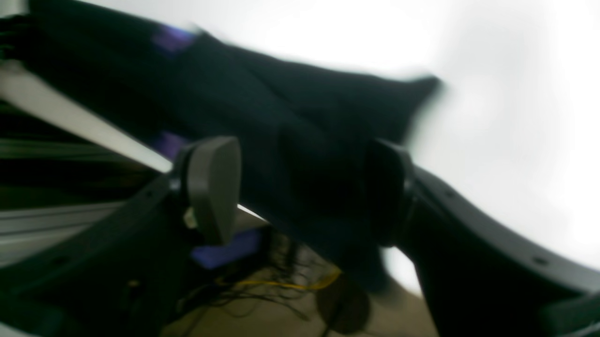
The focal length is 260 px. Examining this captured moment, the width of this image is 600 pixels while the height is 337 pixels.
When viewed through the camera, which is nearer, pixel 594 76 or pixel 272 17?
pixel 594 76

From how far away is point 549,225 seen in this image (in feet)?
0.551

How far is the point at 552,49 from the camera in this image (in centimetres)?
16.6

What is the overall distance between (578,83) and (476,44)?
66mm

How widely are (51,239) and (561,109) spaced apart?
0.415 m

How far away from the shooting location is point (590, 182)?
16.0 centimetres

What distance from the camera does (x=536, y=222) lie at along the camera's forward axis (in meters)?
0.171

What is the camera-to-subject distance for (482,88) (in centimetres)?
18.2

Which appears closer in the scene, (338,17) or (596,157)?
(596,157)

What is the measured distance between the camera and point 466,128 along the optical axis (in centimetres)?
18.8

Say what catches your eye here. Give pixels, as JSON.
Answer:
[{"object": "T-shirt", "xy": [305, 117]}]

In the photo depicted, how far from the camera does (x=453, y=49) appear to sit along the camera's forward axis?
0.188 m

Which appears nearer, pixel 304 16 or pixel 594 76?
pixel 594 76

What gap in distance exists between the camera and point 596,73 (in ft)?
0.521

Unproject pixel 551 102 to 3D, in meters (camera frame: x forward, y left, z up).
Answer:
(0.167, -0.166, 0.044)

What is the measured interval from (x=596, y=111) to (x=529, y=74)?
45 millimetres

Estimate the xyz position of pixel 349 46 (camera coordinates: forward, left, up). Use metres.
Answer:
(0.216, -0.041, 0.103)
